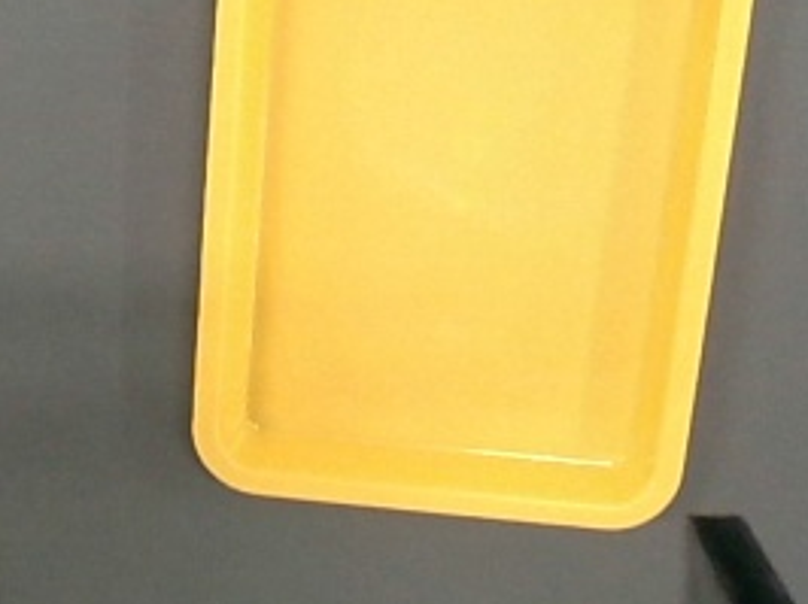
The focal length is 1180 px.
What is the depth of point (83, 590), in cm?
68.9
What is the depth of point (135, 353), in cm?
65.9
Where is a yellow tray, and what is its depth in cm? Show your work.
Position in the image: (478, 86)
Edge pixels: (209, 176), (717, 225)
Size in the image = √((717 − 209)² + (225 − 176)²) = 510 px
Physical size ≈ 26.3 cm
Depth = focal length × physical size / size in the image = 1180 × 26.3 / 510 = 60.9 cm
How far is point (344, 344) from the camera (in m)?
0.650
